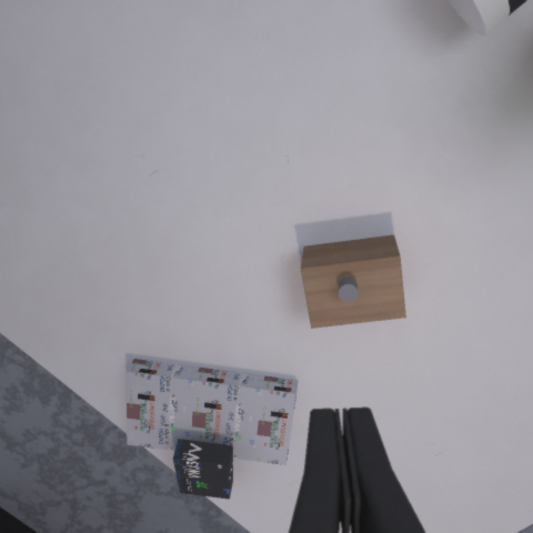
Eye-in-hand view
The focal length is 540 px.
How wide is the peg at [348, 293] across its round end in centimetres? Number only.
1.3

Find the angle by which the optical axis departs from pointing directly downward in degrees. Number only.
25

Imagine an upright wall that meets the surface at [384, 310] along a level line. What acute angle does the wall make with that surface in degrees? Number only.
90

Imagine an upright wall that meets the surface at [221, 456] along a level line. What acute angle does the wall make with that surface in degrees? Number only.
23

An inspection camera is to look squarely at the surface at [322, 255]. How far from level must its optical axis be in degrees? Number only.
0

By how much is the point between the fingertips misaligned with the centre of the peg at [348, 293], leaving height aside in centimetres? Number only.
5.5

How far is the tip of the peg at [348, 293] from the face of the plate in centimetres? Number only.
1.1

